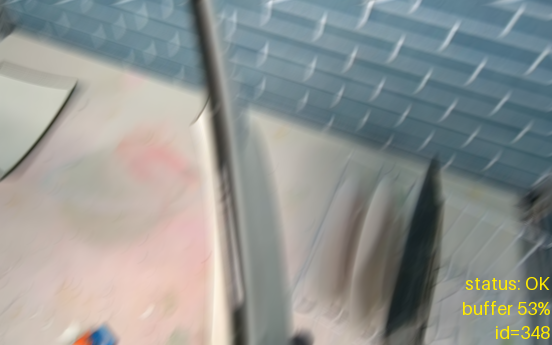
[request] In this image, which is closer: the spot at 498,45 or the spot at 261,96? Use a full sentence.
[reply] Checking the spot at 498,45 against the spot at 261,96, the one with less depth is the spot at 498,45.
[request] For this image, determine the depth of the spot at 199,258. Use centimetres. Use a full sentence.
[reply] Relative to the camera, the spot at 199,258 sits at a depth of 52.9 cm.
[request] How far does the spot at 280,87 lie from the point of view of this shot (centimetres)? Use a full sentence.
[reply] The spot at 280,87 is at a depth of 67.5 cm.
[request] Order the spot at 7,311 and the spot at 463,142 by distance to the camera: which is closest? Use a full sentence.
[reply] From the camera's viewpoint, the closer of the spot at 7,311 and the spot at 463,142 is the spot at 7,311.
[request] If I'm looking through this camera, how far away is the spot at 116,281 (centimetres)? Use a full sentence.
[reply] Along the camera's viewing axis, the spot at 116,281 is 49.7 cm out.
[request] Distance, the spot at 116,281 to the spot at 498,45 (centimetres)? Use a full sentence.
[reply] In the real scene, the spot at 116,281 and the spot at 498,45 are separated by 64.5 cm, point to point.
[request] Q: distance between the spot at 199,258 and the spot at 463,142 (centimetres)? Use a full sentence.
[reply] The spot at 199,258 and the spot at 463,142 sit about 51.8 cm from each other.
